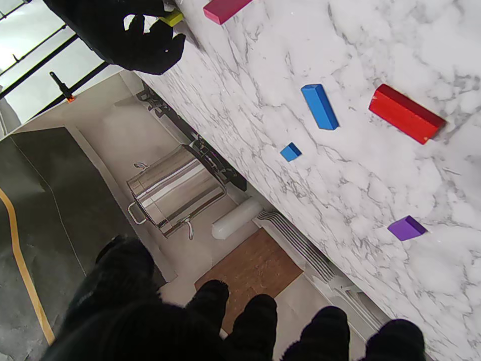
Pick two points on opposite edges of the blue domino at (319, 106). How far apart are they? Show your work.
Actual size: about 4.5 cm
Opposite edges: (309, 84), (330, 130)
Size in the image = sqrt((330 - 309)^2 + (130 - 84)^2) = 51 px
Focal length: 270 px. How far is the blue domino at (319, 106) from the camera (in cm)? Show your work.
Distance from the camera = focal length * actual size / size in the image = 270 * 4.5 / 51 = 23.8 cm
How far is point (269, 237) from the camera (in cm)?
74.9
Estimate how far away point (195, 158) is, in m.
0.93
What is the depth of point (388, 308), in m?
0.55
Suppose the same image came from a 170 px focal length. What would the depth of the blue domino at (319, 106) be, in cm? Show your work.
Distance from the camera = focal length * actual size / size in the image = 170 * 4.5 / 51 = 15.0 cm
